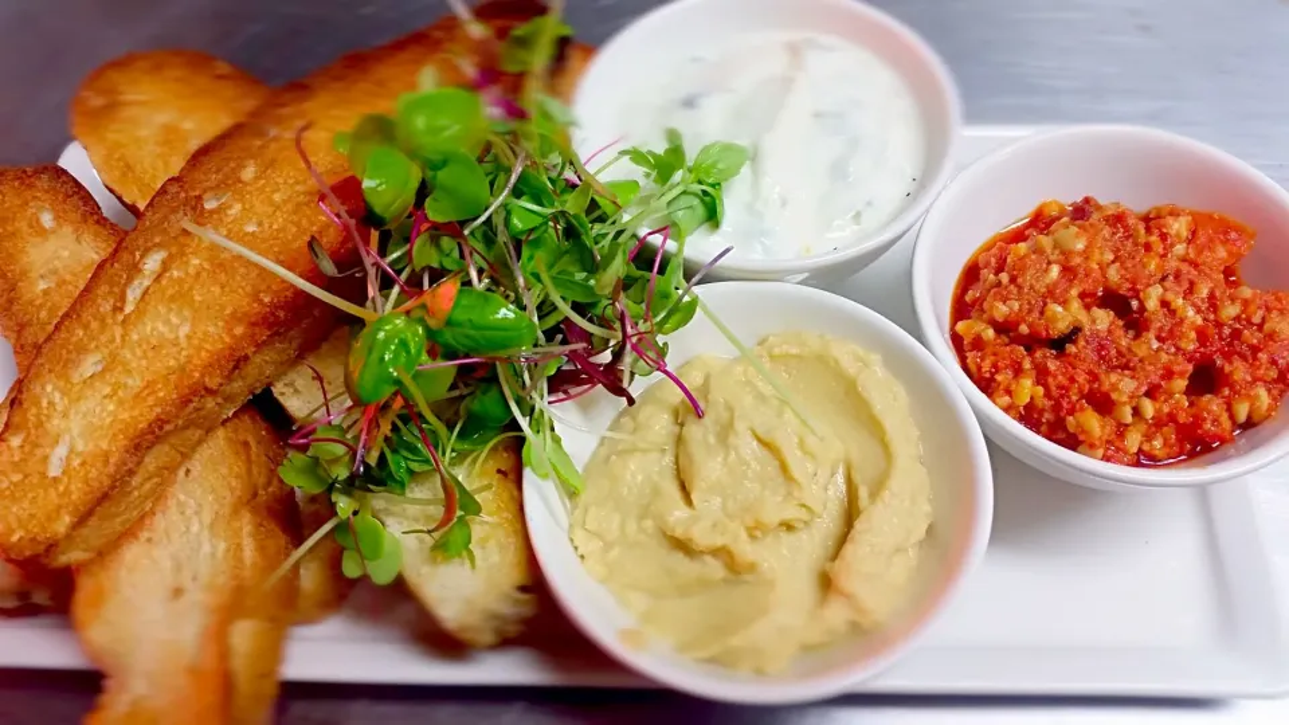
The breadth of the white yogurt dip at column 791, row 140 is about 67 mm.
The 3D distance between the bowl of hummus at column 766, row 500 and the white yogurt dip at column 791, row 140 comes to 92 mm.
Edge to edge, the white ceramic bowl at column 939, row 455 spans 85 mm.
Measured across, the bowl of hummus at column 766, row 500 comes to 86 mm.
